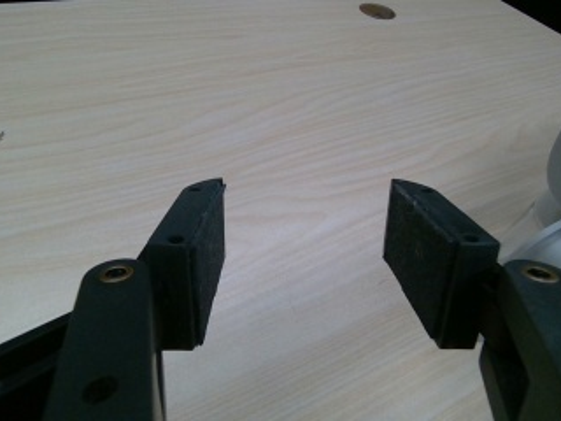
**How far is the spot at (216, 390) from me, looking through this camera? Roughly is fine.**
The depth is 18 cm.

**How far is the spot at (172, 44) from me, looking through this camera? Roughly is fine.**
The depth is 37 cm.

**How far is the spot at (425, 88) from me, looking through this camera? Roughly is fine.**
The depth is 39 cm.

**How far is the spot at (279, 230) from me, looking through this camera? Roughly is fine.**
The depth is 24 cm.

